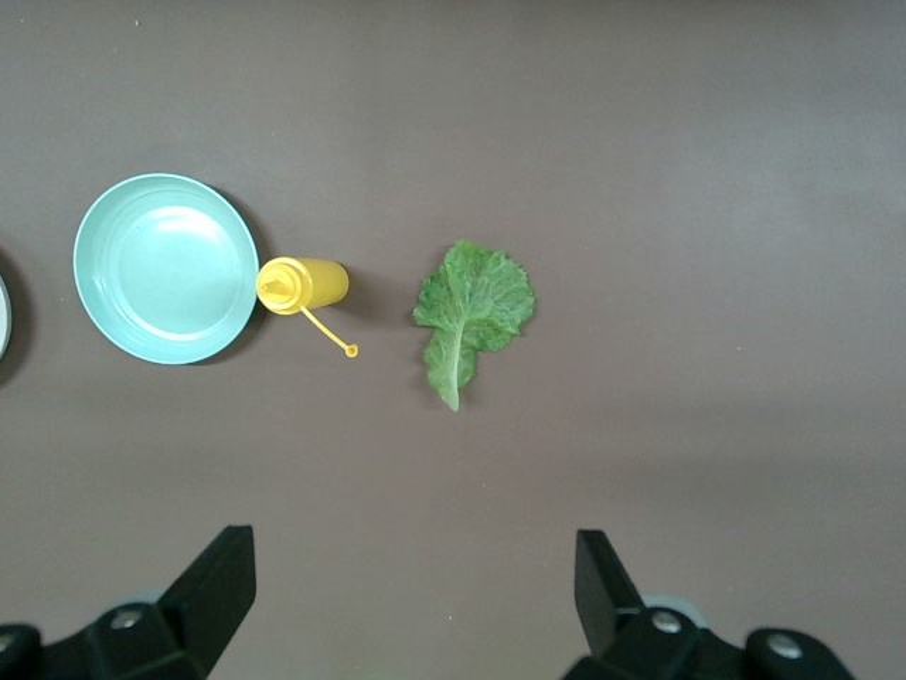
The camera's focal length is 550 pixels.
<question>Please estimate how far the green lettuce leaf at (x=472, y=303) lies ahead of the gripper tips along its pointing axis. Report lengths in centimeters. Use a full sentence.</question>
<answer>The remaining forward travel before the fingers are even with the green lettuce leaf at (x=472, y=303) is 41.8 cm.</answer>
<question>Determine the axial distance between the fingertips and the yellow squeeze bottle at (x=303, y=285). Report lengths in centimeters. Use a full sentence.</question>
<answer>For the fingertips to be even with the yellow squeeze bottle at (x=303, y=285), the arm must advance 29.2 cm.</answer>
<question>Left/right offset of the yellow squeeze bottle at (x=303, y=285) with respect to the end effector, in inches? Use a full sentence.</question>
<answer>The left/right displacement of the yellow squeeze bottle at (x=303, y=285) relative to the tool tip is 4.3 in to the left.</answer>
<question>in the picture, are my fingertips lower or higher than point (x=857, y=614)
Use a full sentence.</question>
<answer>The fingertips are higher in the picture.</answer>
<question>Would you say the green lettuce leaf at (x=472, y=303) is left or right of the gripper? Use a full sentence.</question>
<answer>Relative to the end effector, the green lettuce leaf at (x=472, y=303) falls on the right.</answer>
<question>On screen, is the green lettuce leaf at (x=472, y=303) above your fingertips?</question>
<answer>Yes.</answer>
